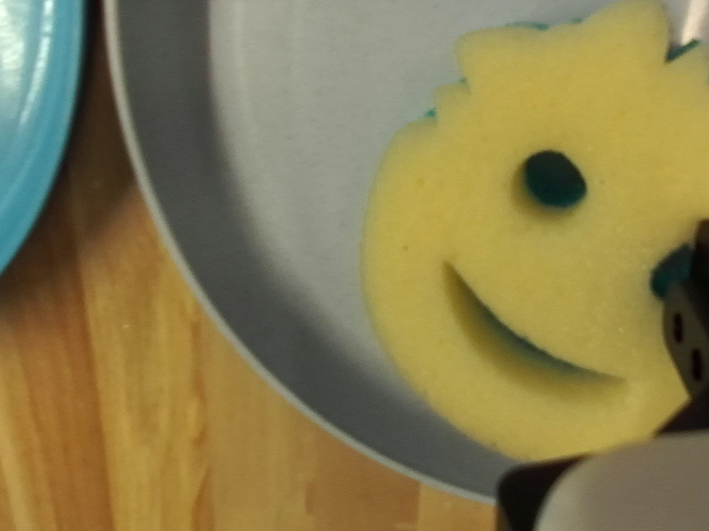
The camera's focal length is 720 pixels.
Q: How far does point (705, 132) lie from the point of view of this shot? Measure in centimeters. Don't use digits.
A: Fourteen centimetres.
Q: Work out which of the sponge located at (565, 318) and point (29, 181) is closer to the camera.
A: The sponge located at (565, 318).
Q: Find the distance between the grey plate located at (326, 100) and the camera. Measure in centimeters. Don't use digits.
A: Nineteen centimetres.
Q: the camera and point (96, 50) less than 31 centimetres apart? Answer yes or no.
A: Yes.
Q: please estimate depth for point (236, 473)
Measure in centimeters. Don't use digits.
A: Twenty-five centimetres.
